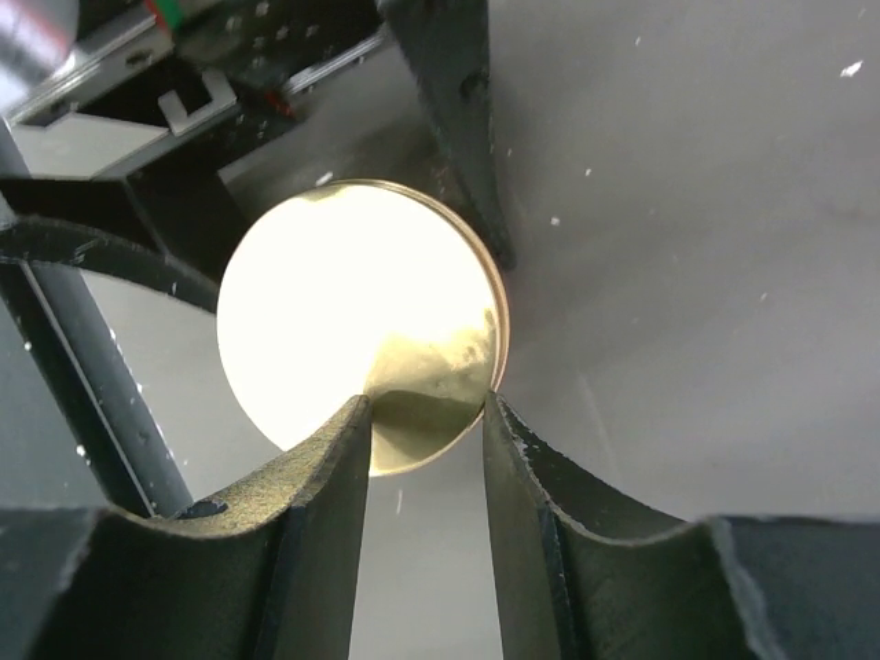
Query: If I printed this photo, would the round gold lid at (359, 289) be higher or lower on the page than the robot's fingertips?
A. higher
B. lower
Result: A
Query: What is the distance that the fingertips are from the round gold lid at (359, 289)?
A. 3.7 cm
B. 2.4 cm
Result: A
